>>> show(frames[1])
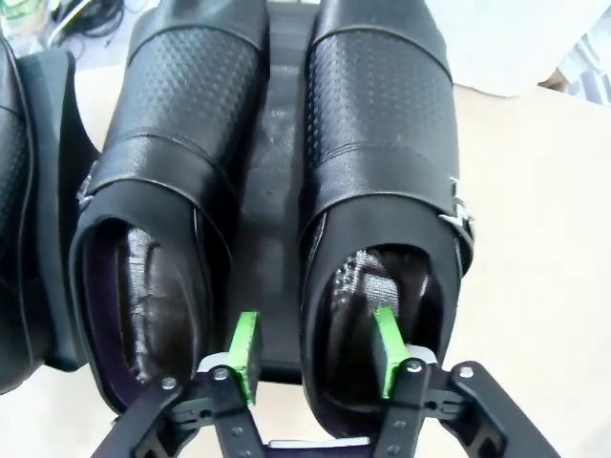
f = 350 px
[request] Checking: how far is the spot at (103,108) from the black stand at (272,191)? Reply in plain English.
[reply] Measured in 3D, the distance from the spot at (103,108) to the black stand at (272,191) is 23.9 cm.
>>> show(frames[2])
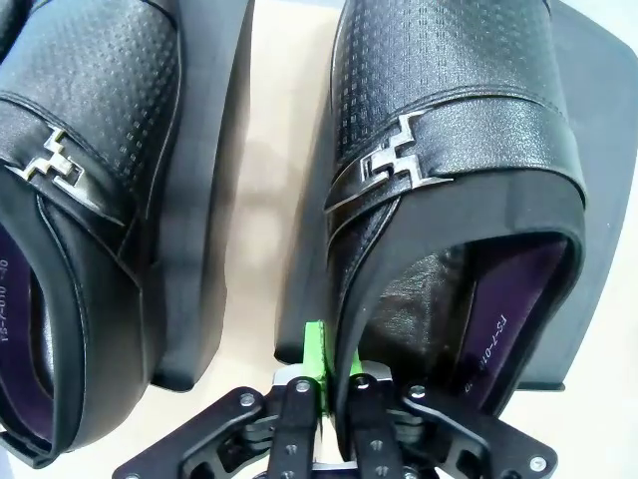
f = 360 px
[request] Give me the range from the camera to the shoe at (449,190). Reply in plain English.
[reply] The z-distance from the camera to the shoe at (449,190) is 7.7 cm.
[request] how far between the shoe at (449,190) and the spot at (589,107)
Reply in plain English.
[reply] Measured point to point, the shoe at (449,190) and the spot at (589,107) are 17.7 cm apart.
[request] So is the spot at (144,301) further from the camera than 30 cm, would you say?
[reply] no
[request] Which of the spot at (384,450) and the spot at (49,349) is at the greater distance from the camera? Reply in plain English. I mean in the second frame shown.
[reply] When the spot at (384,450) and the spot at (49,349) are compared by camera distance, the farther is the spot at (49,349).
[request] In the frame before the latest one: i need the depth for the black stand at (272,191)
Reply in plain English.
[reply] From the lens, the black stand at (272,191) is about 20.7 cm away.
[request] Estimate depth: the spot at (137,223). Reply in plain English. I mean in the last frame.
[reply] Looking through the camera, the spot at (137,223) is about 13.3 cm away.
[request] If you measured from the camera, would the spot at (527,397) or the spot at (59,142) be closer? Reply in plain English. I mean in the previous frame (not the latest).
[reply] Between the spot at (527,397) and the spot at (59,142), the one closer to the camera is the spot at (59,142).
